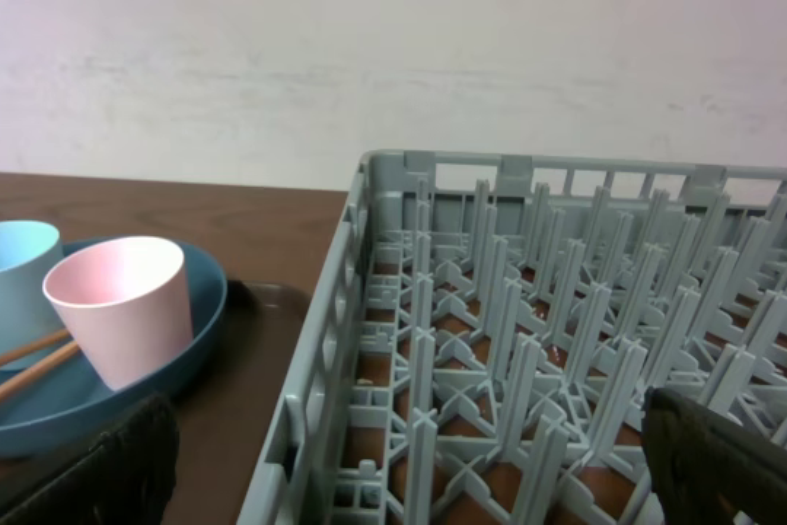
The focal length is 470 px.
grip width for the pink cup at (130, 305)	3 inches.
